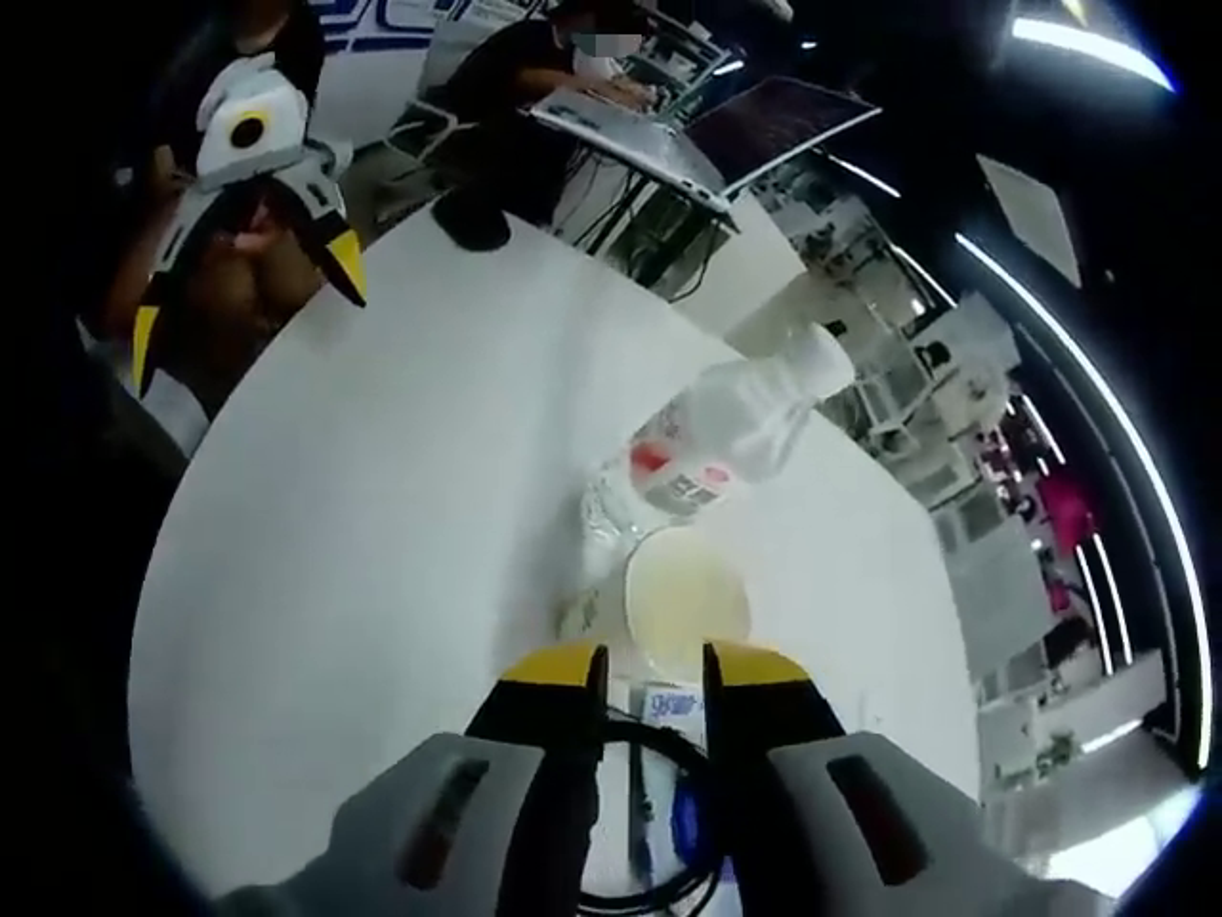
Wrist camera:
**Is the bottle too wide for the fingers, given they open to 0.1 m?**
No.

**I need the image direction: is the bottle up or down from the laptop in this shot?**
down

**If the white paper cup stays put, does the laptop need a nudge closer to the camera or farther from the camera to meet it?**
closer

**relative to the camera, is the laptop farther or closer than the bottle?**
farther

